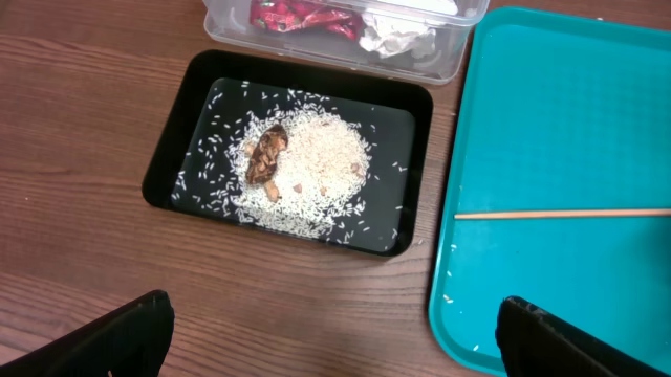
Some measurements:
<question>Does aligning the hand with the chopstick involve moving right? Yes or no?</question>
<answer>Yes</answer>
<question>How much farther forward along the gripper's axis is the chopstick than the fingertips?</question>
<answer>23.5 cm</answer>
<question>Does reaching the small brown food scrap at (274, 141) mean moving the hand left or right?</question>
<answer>Left</answer>
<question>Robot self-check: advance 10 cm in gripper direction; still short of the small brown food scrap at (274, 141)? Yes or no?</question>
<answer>Yes</answer>
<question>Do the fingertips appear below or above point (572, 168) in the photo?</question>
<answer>Below</answer>
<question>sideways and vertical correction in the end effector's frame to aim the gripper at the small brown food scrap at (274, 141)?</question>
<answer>Left 6.7 cm; down 4.3 cm</answer>
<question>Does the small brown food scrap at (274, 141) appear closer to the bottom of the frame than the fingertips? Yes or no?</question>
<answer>No</answer>
